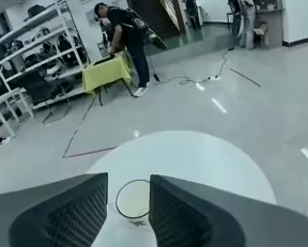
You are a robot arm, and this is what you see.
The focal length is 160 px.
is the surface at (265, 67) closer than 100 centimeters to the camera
No.

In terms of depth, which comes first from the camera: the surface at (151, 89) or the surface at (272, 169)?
Between the surface at (272, 169) and the surface at (151, 89), the nearer to the camera turns out to be the surface at (272, 169).

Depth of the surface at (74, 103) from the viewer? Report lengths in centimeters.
The camera's distance to the surface at (74, 103) comes out to 309 centimeters.

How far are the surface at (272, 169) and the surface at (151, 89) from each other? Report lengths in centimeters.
The straight-line distance between the surface at (272, 169) and the surface at (151, 89) is 202 centimeters.

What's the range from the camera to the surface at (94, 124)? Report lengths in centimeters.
The surface at (94, 124) appears at a camera distance of 217 centimeters.

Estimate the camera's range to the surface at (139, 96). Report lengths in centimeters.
The surface at (139, 96) has a depth from the camera of 250 centimeters.

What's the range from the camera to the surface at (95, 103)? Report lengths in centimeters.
The photo places the surface at (95, 103) at a depth of 278 centimeters.

